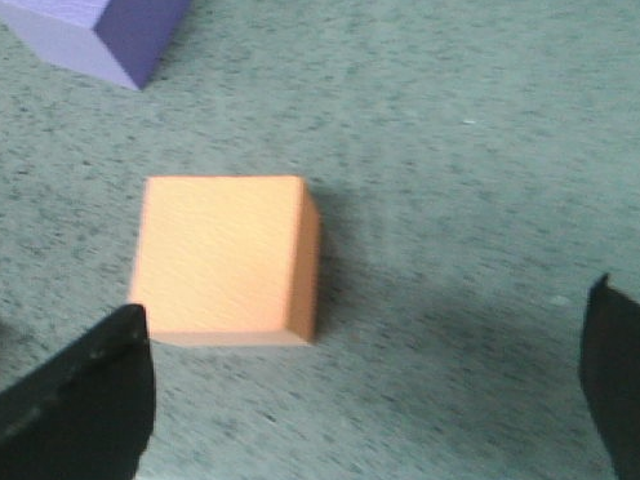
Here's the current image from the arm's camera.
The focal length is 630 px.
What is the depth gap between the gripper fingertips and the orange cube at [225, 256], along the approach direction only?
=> 11.1 centimetres ahead.
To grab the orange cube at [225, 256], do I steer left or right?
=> I'd say left.
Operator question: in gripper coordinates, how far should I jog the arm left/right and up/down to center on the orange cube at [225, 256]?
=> The gripper should go 5.2 centimetres left and 4.2 centimetres down.
